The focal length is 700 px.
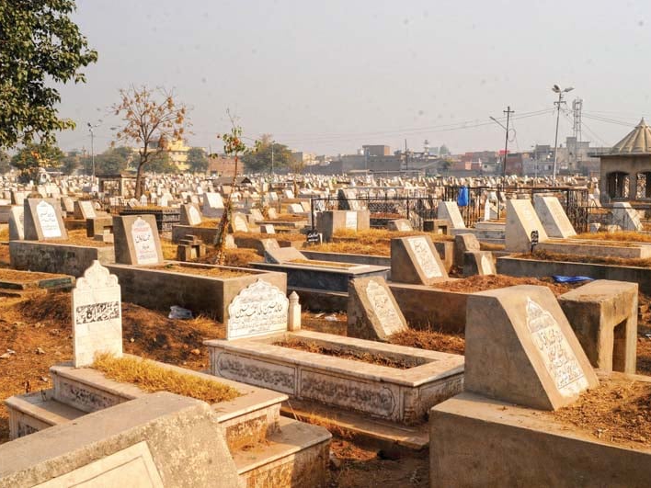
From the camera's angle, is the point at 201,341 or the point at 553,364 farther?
the point at 201,341

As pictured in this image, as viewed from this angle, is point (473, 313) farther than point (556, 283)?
No

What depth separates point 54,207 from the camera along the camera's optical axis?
17.2 m

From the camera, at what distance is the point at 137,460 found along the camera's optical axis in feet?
9.92

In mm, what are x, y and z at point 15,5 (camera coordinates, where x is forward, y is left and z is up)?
(10080, 4419, 3406)

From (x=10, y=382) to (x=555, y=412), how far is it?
20.4 feet

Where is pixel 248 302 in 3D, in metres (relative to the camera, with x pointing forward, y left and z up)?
(7.61, 0.83, -0.64)

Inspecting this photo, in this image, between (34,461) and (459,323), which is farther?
(459,323)

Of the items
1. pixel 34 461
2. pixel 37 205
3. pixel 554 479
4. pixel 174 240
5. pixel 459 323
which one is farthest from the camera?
pixel 174 240

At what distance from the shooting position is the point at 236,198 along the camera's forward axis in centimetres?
4099

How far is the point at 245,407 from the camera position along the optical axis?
5.13 m

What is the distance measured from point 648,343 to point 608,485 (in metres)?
6.96

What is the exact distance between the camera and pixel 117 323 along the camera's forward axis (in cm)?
668

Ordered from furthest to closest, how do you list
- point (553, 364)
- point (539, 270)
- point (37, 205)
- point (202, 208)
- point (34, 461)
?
point (202, 208) → point (37, 205) → point (539, 270) → point (553, 364) → point (34, 461)

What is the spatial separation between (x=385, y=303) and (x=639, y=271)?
5807 millimetres

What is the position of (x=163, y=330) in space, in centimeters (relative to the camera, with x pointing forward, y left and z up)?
(1007, 232, -124)

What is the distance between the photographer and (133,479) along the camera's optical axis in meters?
2.98

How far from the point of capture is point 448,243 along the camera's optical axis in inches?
585

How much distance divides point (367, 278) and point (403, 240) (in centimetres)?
221

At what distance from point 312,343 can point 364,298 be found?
4.32ft

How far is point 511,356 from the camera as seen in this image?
4678 millimetres

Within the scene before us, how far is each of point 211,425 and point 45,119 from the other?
28.1 ft

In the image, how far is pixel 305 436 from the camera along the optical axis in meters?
5.34
